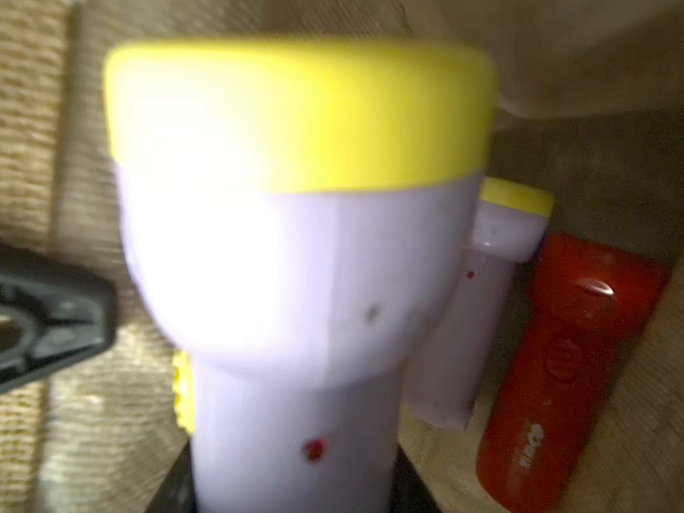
* **the red flashlight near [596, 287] side relative to gripper (left/right):** right
* **end effector to the red flashlight axial (m):** 0.07
